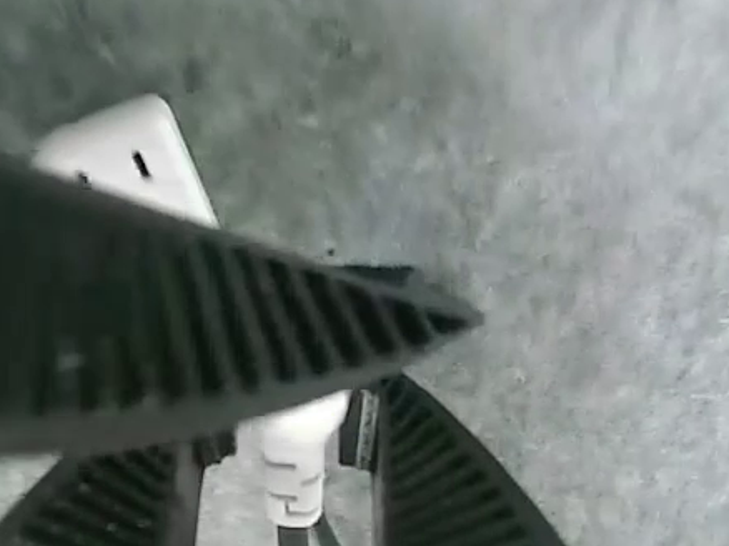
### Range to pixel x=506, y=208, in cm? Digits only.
20.6

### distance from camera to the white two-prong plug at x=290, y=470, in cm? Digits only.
12.7

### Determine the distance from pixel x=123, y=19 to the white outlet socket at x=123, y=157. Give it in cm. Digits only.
3.5

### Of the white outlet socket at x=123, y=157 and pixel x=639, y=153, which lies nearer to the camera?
white outlet socket at x=123, y=157

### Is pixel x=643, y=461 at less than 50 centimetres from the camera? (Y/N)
Y.

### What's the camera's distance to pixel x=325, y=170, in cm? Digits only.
19.1

